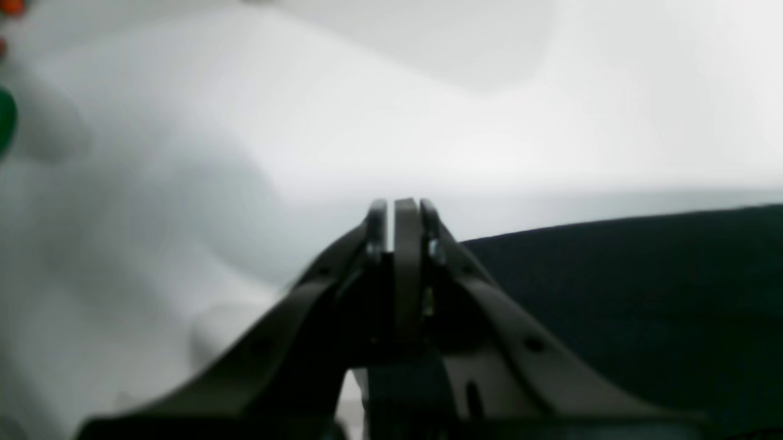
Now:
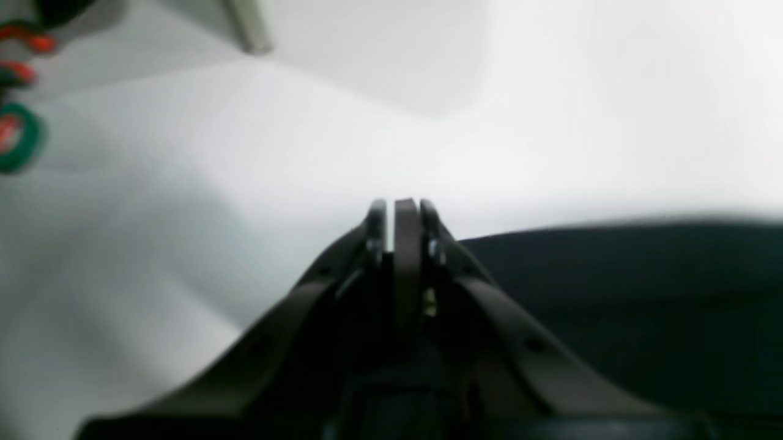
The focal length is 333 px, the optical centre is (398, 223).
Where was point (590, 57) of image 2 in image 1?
[665, 19]
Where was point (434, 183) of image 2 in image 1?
[468, 186]
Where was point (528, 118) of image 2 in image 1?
[585, 102]
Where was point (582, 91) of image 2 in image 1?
[652, 66]
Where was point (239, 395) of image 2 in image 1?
on the gripper
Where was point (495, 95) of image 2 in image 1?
[544, 72]
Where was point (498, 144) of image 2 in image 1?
[547, 136]
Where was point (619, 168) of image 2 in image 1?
[692, 164]
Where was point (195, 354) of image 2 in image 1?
hidden
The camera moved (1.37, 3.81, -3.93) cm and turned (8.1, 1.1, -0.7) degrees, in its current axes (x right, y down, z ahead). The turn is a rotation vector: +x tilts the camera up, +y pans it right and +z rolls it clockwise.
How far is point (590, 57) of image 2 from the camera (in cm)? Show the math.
Same point in image 1: (665, 19)
Lens distortion: small
Corrected for the turn = (665, 19) rotated by (-8.1, -1.1, 0.7) degrees = (639, 84)
Parallax in x = 639 − 590 = 49 px
Pixels from centre = 639 − 398 = 241 px
Depth = (focal length × move right − pixels from centre × move ahead) ÷ parallax = (333 × 1.37 − 241 × (-3.93)) ÷ 49 = (456.21 − (-947.13)) ÷ 49 = 1403.34 ÷ 49 = 28.6 cm
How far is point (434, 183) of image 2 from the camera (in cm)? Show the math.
Same point in image 1: (468, 186)
Lens distortion: small
Corrected for the turn = (468, 186) rotated by (-8.1, -1.1, 0.7) degrees = (461, 234)
Parallax in y = 234 − 183 = 51 px
Pixels from centre = 234 − 223 = 11 px
Depth = (focal length × move down − pixels from centre × move ahead) ÷ parallax = (333 × 3.81 − 11 × (-3.93)) ÷ 51 = (1268.73 − (-43.23)) ÷ 51 = 1311.96 ÷ 51 = 25.7 cm
